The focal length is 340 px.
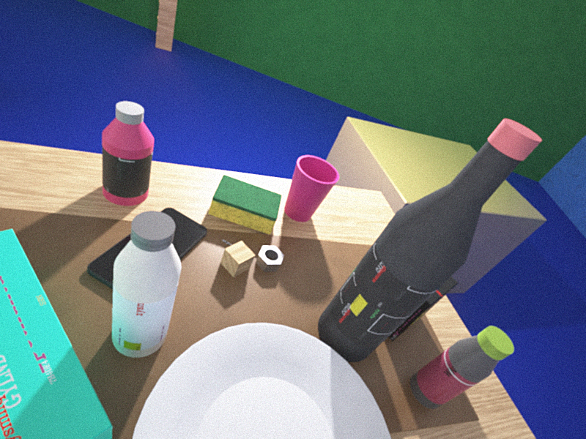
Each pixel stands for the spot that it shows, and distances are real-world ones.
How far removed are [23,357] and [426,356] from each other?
17.19 inches

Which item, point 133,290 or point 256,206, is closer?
point 133,290

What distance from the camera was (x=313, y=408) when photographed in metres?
0.355

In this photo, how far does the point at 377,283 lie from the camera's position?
0.337 m

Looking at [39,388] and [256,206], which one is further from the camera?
[256,206]

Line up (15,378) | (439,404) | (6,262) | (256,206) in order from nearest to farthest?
(15,378) → (6,262) → (439,404) → (256,206)

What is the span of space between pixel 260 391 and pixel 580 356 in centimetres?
210.7

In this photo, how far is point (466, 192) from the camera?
278 mm

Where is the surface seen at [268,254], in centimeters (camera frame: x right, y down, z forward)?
(-3.5, 4.9, 48.6)

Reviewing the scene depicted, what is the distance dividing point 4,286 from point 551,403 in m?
1.912

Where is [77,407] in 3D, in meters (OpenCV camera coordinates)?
(-0.148, 0.129, 0.237)

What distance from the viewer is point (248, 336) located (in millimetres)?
370

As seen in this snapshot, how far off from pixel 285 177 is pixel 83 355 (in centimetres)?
171.6

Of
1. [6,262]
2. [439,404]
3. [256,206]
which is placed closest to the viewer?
[6,262]

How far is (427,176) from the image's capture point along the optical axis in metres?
1.342

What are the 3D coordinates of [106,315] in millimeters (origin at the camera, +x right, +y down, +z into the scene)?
(-191, 99, 354)

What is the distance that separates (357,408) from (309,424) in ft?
0.175

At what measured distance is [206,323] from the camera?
38.5 cm

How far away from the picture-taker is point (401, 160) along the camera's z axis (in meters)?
1.368

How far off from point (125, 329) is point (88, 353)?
57mm

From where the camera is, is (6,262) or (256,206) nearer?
(6,262)

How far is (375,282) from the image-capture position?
0.338m

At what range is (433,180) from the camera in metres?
1.336
